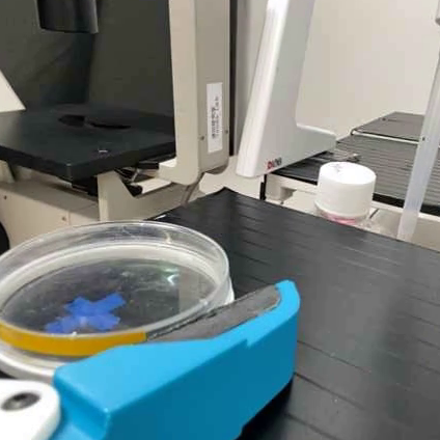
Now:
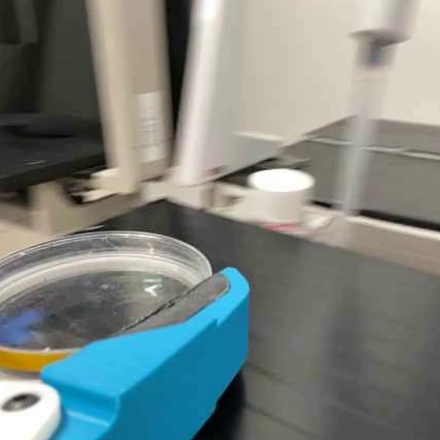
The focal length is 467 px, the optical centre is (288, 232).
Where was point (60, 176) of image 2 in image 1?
[124, 166]
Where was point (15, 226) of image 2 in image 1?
[76, 214]
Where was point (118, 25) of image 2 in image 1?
[189, 14]
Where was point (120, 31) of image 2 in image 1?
[191, 20]
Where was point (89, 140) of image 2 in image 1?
[151, 131]
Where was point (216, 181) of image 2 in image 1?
[275, 173]
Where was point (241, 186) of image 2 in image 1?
[299, 178]
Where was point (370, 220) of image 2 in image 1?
[434, 216]
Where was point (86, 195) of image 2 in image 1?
[144, 185]
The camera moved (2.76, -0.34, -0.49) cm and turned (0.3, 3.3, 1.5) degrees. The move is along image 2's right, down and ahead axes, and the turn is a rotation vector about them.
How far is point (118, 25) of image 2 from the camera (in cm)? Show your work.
In image 1: (189, 14)
Lens distortion: small
Without the rotation = (189, 14) rotated by (-0.3, -3.3, -1.5) degrees = (155, 17)
Parallax in x = 155 - 118 = 37 px
Pixels from centre = 155 - 288 = -133 px
Depth = (focal length * move right - pixels from centre * move ahead) / parallax = (467 * 2.76 - (-133) * (-0.49)) / 37 = (1288.92 - 65.17) / 37 = 1223.75 / 37 = 33.1 cm
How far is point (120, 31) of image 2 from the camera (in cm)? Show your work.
In image 1: (191, 20)
Lens distortion: small
Without the rotation = (191, 20) rotated by (-0.3, -3.3, -1.5) degrees = (157, 23)
Parallax in x = 157 - 120 = 37 px
Pixels from centre = 157 - 288 = -131 px
Depth = (focal length * move right - pixels from centre * move ahead) / parallax = (467 * 2.76 - (-131) * (-0.49)) / 37 = (1288.92 - 64.19) / 37 = 1224.73 / 37 = 33.1 cm
